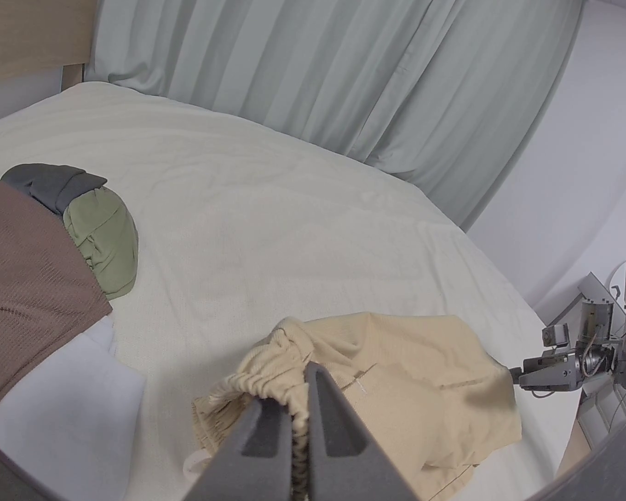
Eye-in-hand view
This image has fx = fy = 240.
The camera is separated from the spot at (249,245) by 13.7 in.
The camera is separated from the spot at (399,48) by 36.6 in.
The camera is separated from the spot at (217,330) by 9.0 in.
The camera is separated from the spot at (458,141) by 53.5 in.
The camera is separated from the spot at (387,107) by 43.6 in.
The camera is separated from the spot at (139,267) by 9.2 in.
